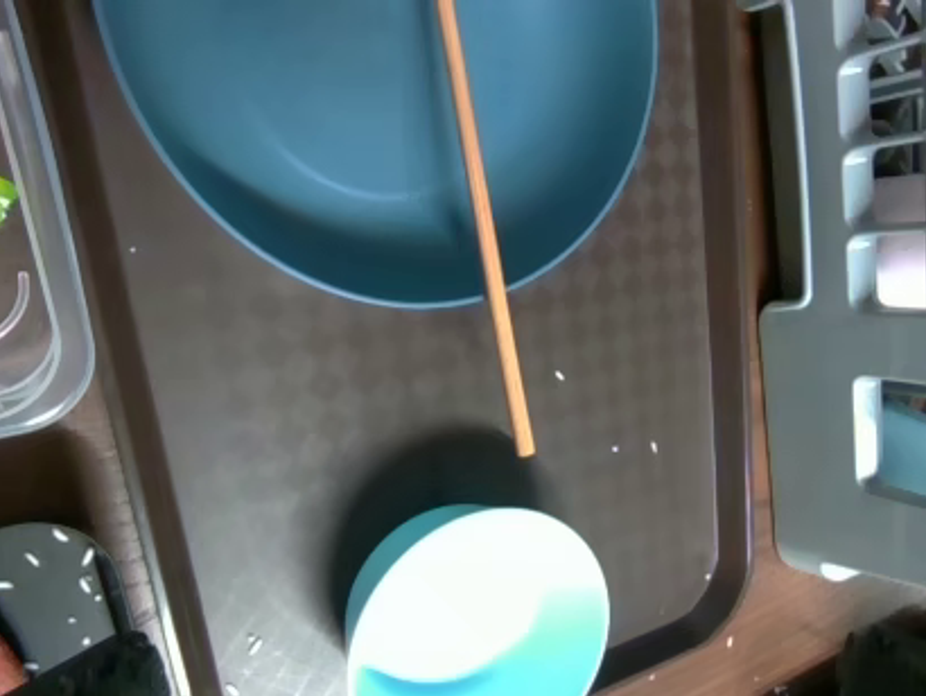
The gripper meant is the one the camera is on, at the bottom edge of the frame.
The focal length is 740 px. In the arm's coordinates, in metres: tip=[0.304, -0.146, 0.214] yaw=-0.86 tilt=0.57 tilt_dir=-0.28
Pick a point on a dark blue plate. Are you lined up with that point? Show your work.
Dark blue plate: at (290, 93)
Going straight down, the gripper lands at: (230, 416)
Offset right in the image ≈ 0.026 m
Offset up in the image ≈ 0.123 m
Image right, in the arm's axes = (cos(yaw), sin(yaw)) = (cos(-0.86), sin(-0.86)) = (0.652, -0.758)
Image up, in the arm's axes = (-sin(yaw), cos(yaw)) = (0.758, 0.652)
Move = offset right × image right + offset up × image up = 0.026 × (0.652, -0.758) + 0.123 × (0.758, 0.652) = (0.110, 0.060) m
Target = tip + move = (0.304, -0.146) + (0.110, 0.060) = (0.414, -0.086) m
Distance to move = √(0.110² + 0.060²) = 0.125 m
Lined up (within 0.02 m)? 0.125 ≥ 0.02, so no
